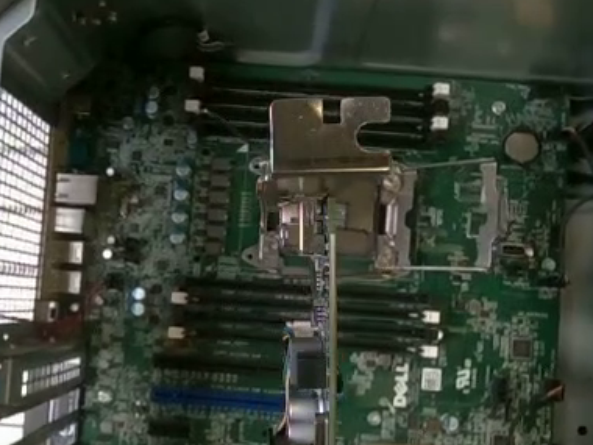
does the surface at (447, 375) exceed 6.4in in distance from the camera
Reply YES or NO.
YES
What distance separates the surface at (114, 197) from the camera?
14.9in
farther from camera: the surface at (33, 205) or the surface at (575, 236)?
the surface at (575, 236)
what depth is the surface at (125, 241) at
14.8in
What depth does the camera see the surface at (110, 278) at?
14.6in
Where along the depth axis is the surface at (211, 3), counting from the camera?
12.9in
